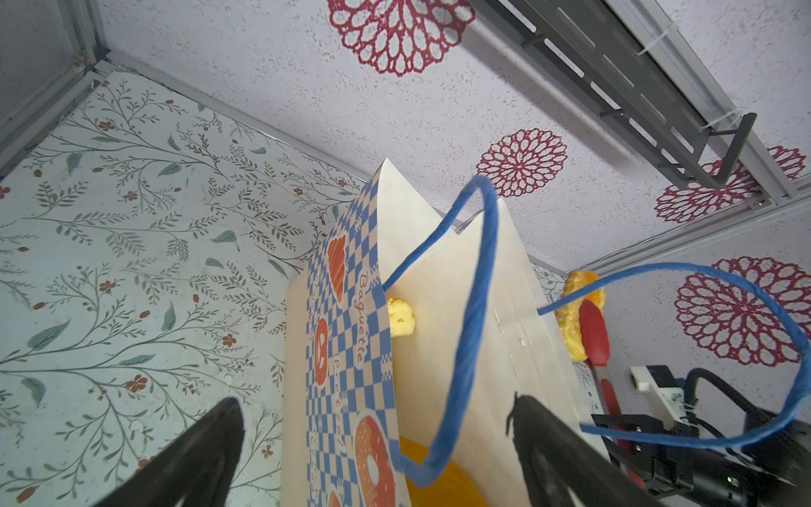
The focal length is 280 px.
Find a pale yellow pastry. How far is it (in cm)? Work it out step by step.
Location: (401, 315)
Edges: (399, 299), (404, 335)
Apparent size = √((404 - 399)² + (335 - 299)²) = 36 px
Real size ≈ 4.4 cm
Distance from the camera = focal length · real size / apparent size = 280 · 4.4 / 36 = 34.2 cm
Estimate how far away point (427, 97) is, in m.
0.475
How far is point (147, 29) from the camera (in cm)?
41.8
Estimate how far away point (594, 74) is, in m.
0.316
